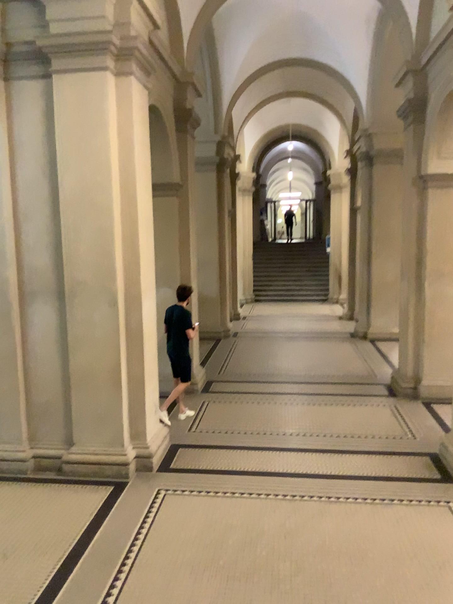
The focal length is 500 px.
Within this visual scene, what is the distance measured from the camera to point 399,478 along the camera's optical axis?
4938 millimetres

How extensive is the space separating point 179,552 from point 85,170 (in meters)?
3.48

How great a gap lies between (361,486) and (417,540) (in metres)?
0.91

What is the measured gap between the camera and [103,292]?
4.91 meters

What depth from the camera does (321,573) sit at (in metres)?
3.55

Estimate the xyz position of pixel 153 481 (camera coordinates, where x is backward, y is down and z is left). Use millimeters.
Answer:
(-4902, 1773, 725)

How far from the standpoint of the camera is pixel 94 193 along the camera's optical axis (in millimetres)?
4836

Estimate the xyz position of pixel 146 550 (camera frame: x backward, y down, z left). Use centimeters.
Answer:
(-384, 191, 62)

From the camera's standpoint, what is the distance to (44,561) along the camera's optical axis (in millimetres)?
3717

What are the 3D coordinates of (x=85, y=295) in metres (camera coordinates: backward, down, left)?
(-4.88, -0.05, 1.39)

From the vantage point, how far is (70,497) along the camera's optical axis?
15.3 feet

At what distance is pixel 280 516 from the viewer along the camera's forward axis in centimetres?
429

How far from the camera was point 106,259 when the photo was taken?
16.0 ft

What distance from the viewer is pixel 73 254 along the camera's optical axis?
484 cm
